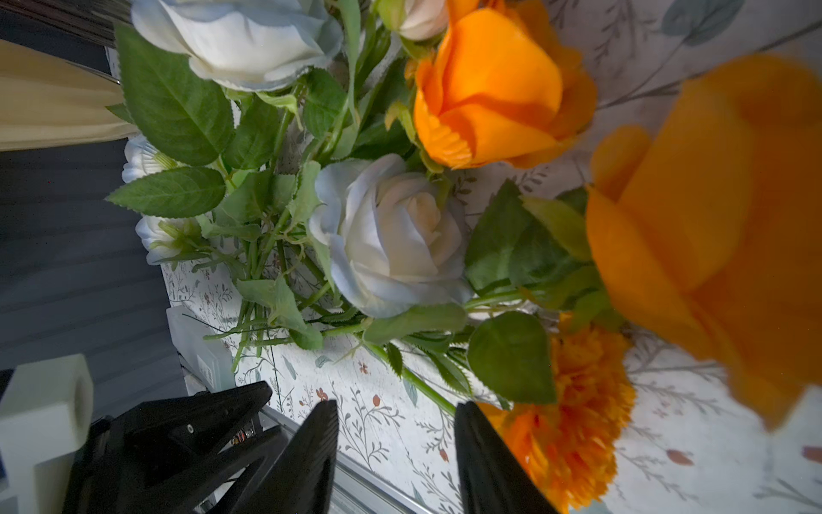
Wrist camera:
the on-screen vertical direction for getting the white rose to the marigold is down
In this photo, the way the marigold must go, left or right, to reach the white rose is left.
